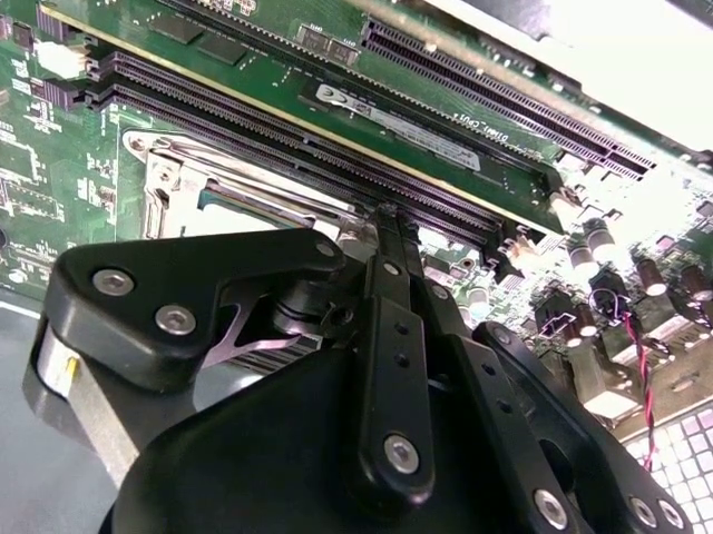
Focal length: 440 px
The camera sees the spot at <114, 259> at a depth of 7.6 cm.
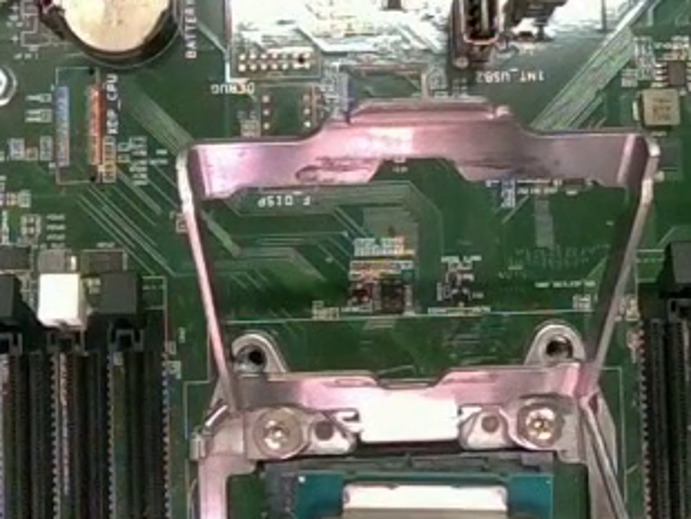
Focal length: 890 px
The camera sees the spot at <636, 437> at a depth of 16.0 cm.
